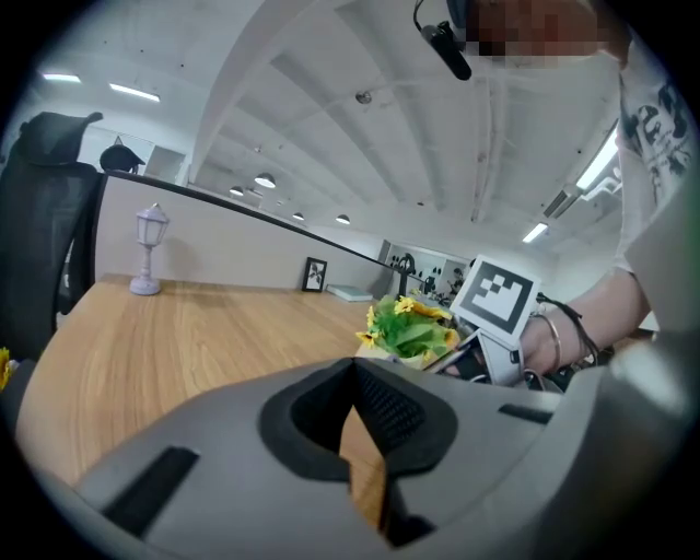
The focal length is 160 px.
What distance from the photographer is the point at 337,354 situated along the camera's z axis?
1.020 ft

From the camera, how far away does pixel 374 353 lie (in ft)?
0.792

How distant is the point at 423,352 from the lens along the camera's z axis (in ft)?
0.756

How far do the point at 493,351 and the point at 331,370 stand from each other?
0.399ft

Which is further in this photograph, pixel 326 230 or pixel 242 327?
pixel 326 230

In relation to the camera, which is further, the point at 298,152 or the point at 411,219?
the point at 411,219

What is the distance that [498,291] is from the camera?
110 mm

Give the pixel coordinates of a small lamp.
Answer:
[147, 252]

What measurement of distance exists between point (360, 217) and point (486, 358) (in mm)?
5757

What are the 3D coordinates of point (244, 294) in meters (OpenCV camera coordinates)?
(-0.314, 0.048, 0.438)

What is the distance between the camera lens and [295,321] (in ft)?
1.310

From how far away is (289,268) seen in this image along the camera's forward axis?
637 millimetres

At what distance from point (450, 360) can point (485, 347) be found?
3.6 cm

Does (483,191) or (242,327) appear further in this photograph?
(483,191)

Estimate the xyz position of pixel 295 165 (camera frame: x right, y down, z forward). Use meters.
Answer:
(-1.414, -2.949, 3.675)

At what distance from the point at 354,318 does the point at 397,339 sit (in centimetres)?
33.4

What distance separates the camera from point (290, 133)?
2.588m

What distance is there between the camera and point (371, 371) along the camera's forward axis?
0.087 meters
